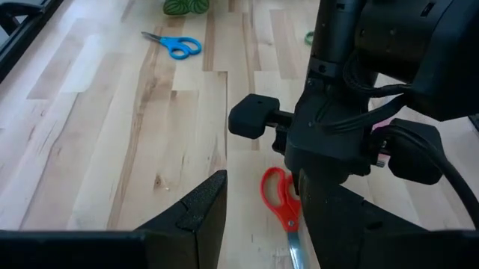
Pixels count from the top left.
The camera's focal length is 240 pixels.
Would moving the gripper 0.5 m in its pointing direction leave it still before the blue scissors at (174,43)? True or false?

false

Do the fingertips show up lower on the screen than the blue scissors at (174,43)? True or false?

true

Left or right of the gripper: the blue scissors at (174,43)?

left

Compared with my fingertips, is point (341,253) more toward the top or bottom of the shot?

bottom

